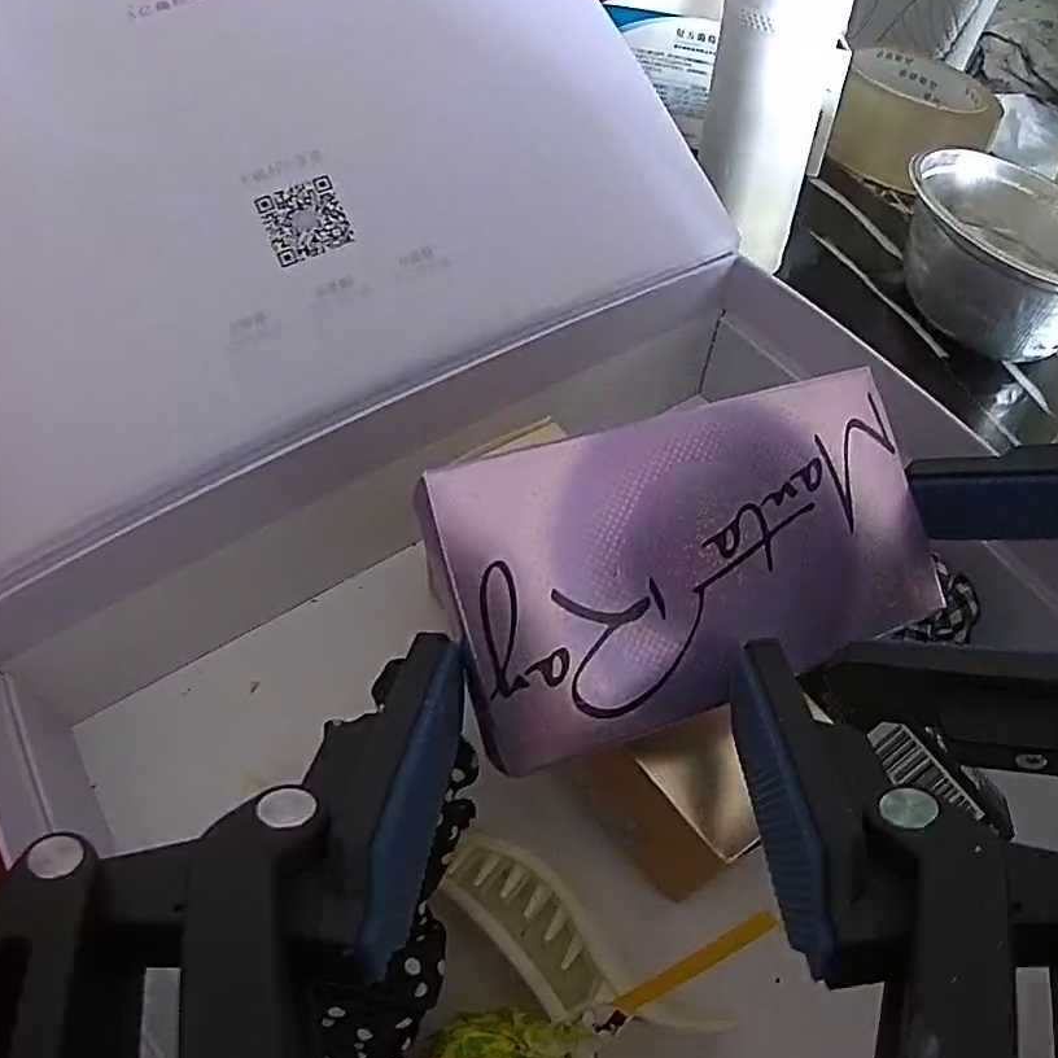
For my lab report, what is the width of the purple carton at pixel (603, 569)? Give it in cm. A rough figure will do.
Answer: Looks like 5 cm.
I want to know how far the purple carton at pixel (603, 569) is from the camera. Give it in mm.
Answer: Estimated at 125 mm.
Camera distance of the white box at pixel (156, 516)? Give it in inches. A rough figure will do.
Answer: Approximately 6 in.
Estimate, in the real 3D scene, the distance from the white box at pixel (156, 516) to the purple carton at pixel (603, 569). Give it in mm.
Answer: It's about 93 mm.
